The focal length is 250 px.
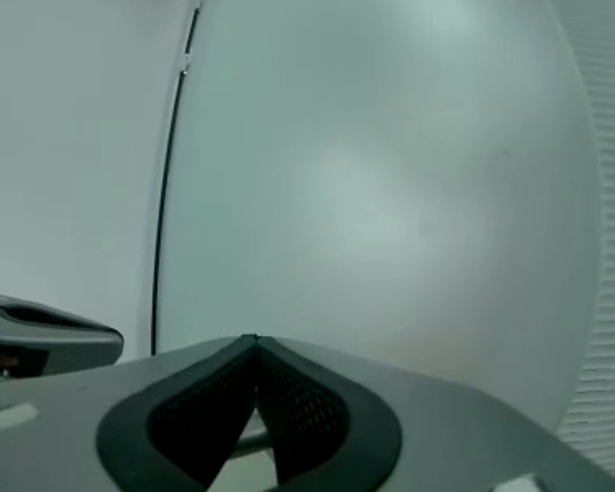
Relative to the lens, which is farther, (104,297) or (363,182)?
(104,297)

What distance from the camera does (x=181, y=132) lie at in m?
0.66

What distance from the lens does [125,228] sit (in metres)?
0.63

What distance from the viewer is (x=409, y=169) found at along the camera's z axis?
15.93 inches

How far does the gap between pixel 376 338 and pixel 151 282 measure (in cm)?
66.1

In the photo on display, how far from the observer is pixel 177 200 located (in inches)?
25.89

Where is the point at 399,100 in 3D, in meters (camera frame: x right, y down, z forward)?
(0.175, -0.257, 0.403)

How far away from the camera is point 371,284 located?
437 millimetres

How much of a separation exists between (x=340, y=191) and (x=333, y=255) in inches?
4.69

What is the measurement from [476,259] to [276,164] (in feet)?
1.36

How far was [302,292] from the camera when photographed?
1.610 ft

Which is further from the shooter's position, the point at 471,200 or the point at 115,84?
the point at 115,84

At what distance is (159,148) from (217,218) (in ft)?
1.17

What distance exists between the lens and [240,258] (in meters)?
0.56

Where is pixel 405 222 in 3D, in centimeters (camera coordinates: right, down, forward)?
(16.6, -3.8, 41.1)

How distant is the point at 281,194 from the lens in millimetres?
511

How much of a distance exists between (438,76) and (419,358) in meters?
0.49

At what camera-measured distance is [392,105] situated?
0.41 metres

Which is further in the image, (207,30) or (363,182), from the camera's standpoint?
(207,30)

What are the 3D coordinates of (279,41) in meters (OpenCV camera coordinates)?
(-0.052, -0.516, 0.505)

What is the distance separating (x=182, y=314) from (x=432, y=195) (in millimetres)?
669
